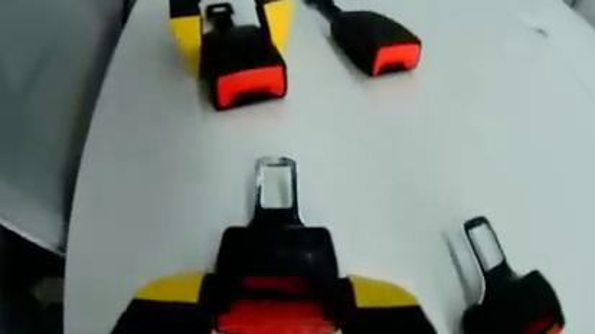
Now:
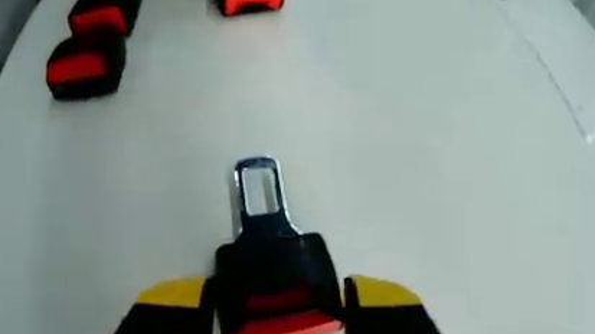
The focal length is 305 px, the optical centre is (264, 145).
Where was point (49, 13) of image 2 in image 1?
[138, 64]
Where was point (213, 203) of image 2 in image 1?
[437, 270]
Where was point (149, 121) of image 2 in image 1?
[344, 196]
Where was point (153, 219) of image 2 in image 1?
hidden
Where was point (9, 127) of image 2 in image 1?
[129, 209]
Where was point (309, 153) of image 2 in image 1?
[488, 208]
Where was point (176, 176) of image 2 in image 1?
[396, 251]
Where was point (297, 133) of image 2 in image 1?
[475, 191]
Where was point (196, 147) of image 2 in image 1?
[404, 218]
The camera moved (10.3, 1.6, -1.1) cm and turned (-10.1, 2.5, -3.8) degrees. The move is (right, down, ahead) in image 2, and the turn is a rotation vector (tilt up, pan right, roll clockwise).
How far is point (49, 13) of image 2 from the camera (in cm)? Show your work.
Match in image 1: (138, 64)
Lens distortion: too large to triangulate
Depth ≈ 22.7 cm
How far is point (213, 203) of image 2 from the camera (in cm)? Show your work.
Match in image 1: (437, 270)
Lens distortion: too large to triangulate
Depth ≈ 15.0 cm
